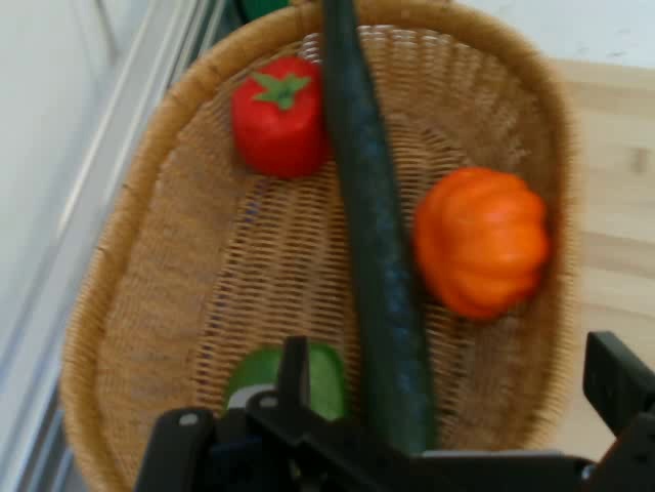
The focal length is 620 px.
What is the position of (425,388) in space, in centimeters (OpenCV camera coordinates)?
(5.2, 7.7, 33.1)

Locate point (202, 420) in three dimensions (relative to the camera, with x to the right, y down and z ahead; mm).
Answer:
(-24, 34, 120)

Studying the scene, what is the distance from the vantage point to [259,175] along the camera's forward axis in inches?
17.53

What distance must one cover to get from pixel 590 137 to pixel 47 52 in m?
0.414

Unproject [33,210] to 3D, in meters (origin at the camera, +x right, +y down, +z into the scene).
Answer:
(-0.234, -0.028, 0.496)

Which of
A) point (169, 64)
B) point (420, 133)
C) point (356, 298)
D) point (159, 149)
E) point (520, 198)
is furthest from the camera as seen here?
point (169, 64)

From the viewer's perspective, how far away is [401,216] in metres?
0.363

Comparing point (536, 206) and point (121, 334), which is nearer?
point (536, 206)

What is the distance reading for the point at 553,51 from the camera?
490 millimetres

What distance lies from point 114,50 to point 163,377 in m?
0.344

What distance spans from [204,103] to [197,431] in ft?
1.132

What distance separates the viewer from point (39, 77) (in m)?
0.489

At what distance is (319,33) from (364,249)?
0.172 m

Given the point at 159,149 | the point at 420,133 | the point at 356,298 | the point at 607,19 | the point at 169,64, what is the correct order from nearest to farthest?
the point at 356,298, the point at 159,149, the point at 420,133, the point at 607,19, the point at 169,64

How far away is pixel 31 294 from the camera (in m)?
0.477

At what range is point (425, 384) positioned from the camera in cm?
33.1

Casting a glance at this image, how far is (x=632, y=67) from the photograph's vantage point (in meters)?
0.447

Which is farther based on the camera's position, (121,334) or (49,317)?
(49,317)

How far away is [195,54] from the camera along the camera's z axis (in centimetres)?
58.9

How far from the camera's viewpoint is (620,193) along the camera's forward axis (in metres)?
0.404

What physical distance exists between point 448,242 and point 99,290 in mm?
198

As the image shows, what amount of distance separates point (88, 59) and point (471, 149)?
0.343 m
